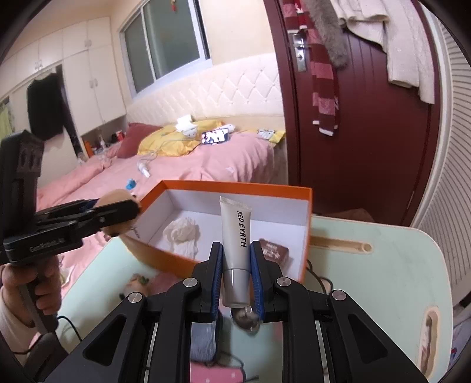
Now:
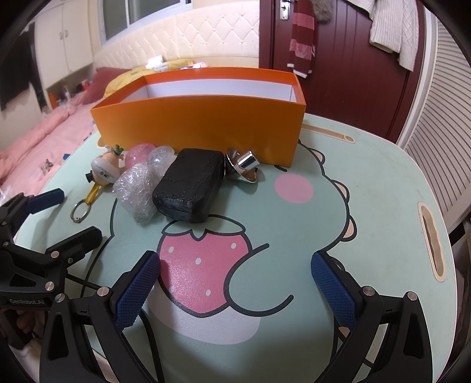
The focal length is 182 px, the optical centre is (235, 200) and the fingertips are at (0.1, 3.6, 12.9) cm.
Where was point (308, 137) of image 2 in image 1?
[323, 258]
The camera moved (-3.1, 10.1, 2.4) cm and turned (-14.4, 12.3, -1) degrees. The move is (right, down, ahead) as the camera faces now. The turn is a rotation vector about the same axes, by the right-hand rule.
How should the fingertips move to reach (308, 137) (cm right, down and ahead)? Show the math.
In image 1: (323, 258)
Lens distortion: too large to triangulate
Depth by eye ≈ 20.9 cm
Right of the camera ≈ 9.4 cm
Down from the camera ≈ -8.1 cm
From the fingertips = (right, down, depth) - fingertips = (9.4, -8.1, 20.9) - (0.1, 3.6, 12.9) = (9.3, -11.7, 8.0) cm
Between the fingers? no
